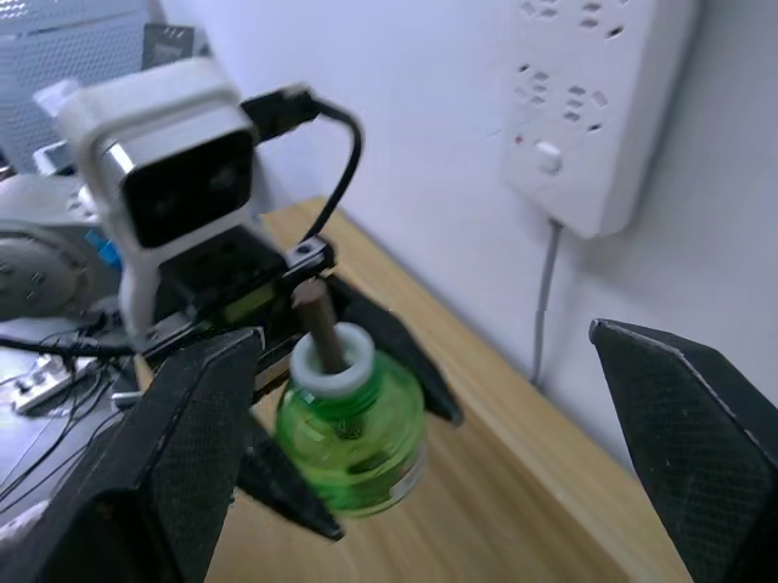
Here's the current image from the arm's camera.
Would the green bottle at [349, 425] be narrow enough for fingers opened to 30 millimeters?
Nope
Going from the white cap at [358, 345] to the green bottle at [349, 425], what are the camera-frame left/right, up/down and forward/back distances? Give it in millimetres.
left by 2; down by 22; forward by 0
